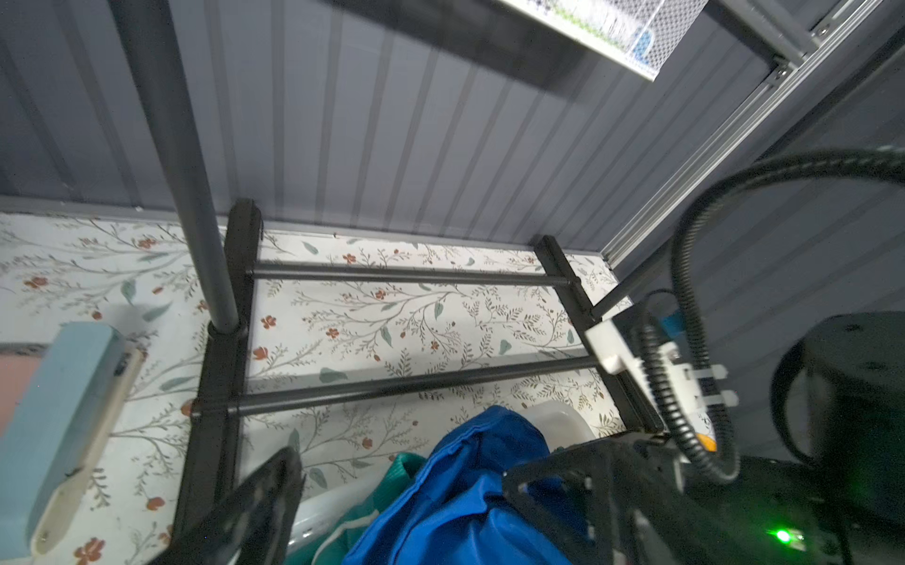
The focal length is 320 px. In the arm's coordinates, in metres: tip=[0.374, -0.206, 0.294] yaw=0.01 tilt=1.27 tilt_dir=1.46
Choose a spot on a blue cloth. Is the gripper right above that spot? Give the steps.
Blue cloth: pixel (450, 520)
Where the gripper would land: (365, 533)
Offset right in the image ≈ 0.056 m
Offset up in the image ≈ 0.010 m
Image right, in the arm's axes = (cos(yaw), sin(yaw)) = (cos(0.01), sin(0.01)) = (1.000, 0.010)
Image up, in the arm's axes = (-sin(yaw), cos(yaw)) = (-0.010, 1.000)
Move = offset right · image right + offset up · image up = 0.056 · (1.000, 0.010) + 0.010 · (-0.010, 1.000) = (0.056, 0.011) m
Goal = tip + move = (0.374, -0.206) + (0.056, 0.011) = (0.430, -0.195) m
Length of the move = √(0.056² + 0.011²) = 0.057 m
Lined up (within 0.02 m)? 0.057 ≥ 0.02, so no
